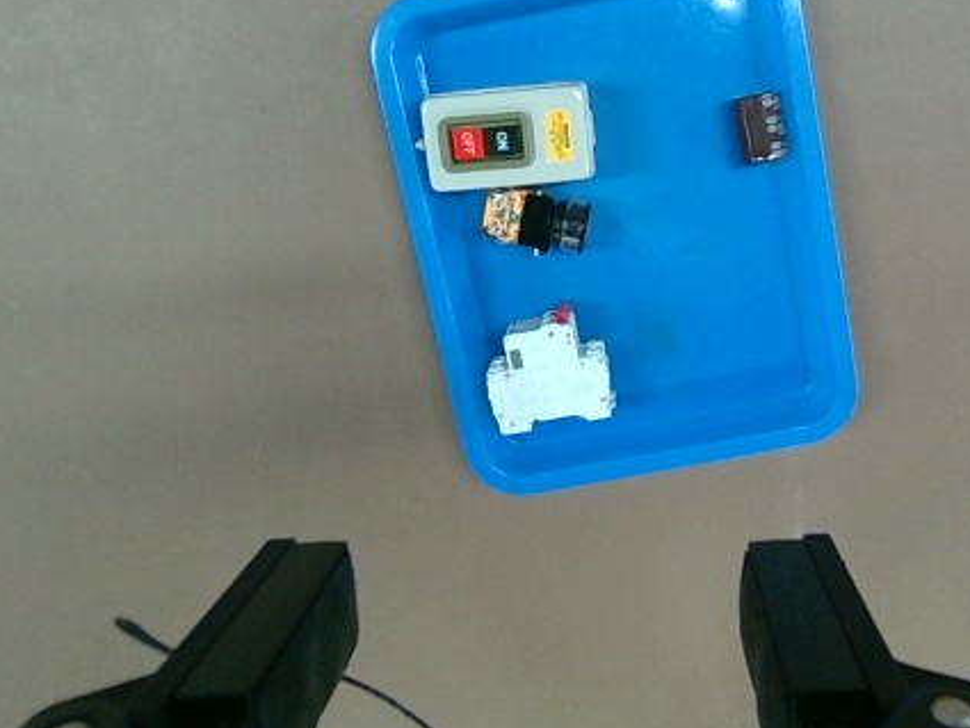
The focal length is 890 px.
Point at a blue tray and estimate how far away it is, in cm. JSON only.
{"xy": [706, 274], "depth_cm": 59.4}
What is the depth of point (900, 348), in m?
0.60
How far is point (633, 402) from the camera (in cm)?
61.3
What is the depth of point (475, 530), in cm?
63.3
